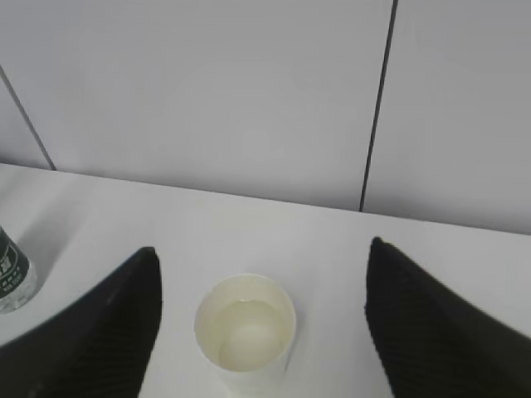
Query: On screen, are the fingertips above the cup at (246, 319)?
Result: yes
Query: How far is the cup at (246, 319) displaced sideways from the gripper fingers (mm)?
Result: left by 13
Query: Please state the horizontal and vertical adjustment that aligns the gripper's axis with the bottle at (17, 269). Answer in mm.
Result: left by 228, down by 161
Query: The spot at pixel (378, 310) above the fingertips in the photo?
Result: no
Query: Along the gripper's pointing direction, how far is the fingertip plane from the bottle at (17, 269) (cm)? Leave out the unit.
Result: 22.6
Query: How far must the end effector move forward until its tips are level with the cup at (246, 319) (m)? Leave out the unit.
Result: 0.177
